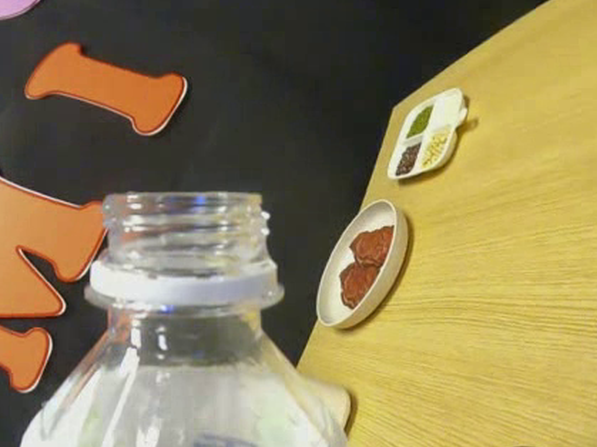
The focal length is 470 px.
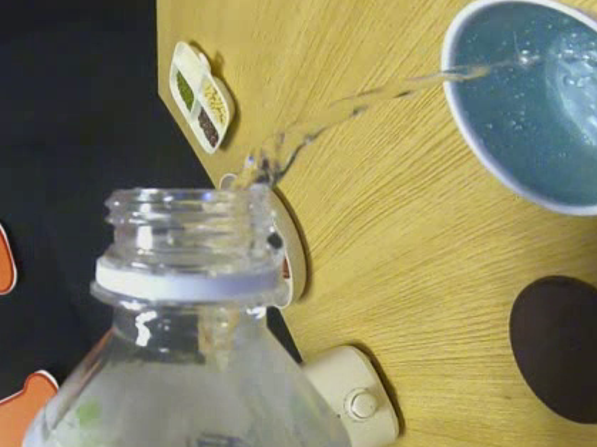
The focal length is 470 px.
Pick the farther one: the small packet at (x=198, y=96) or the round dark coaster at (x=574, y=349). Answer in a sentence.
The small packet sits farther back.
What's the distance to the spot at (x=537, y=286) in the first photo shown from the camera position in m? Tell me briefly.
Looks like 0.355 m.
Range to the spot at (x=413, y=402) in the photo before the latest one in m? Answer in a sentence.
That's 0.403 m.
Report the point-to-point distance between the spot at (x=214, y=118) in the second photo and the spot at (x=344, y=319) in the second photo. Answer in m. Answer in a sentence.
My estimate is 0.345 m.
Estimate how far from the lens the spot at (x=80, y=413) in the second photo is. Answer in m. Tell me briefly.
0.066 m.
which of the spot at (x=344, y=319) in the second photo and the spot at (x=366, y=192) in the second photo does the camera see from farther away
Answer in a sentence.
The spot at (x=344, y=319) in the second photo is the farther one.
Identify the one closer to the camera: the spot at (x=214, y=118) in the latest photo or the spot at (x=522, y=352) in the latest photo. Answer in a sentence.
The closer one is the spot at (x=522, y=352) in the latest photo.
